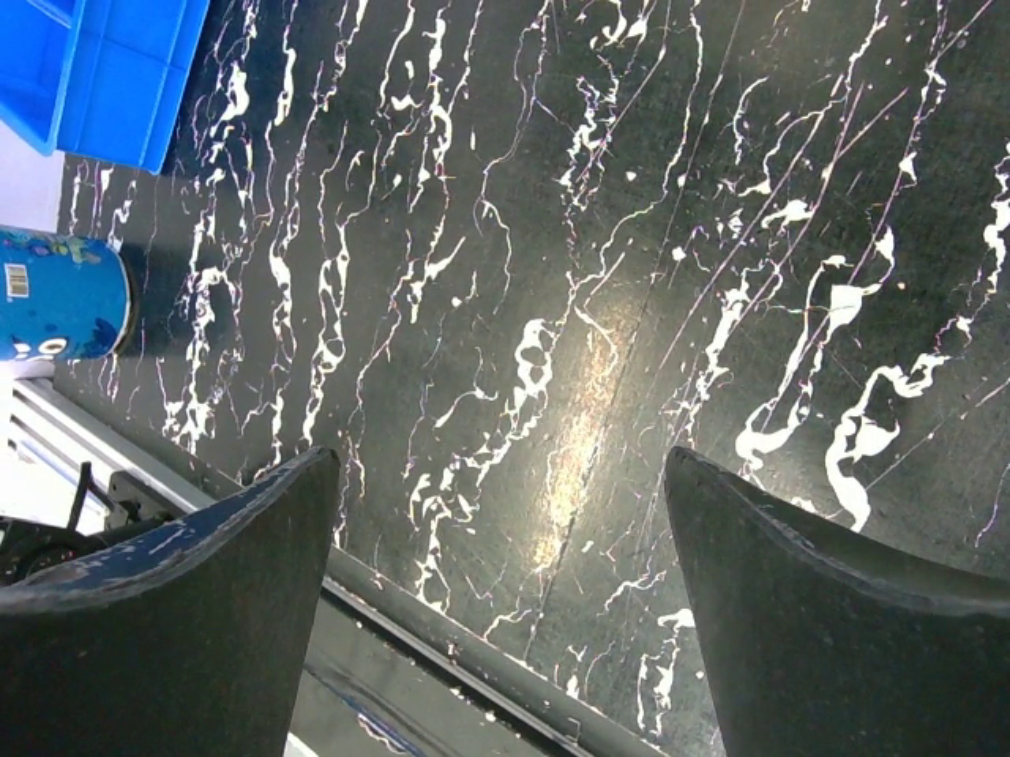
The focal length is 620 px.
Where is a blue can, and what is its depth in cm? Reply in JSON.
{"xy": [56, 302], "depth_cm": 49.1}
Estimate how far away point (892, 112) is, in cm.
26.3
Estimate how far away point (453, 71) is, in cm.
36.7
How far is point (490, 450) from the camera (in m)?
0.37
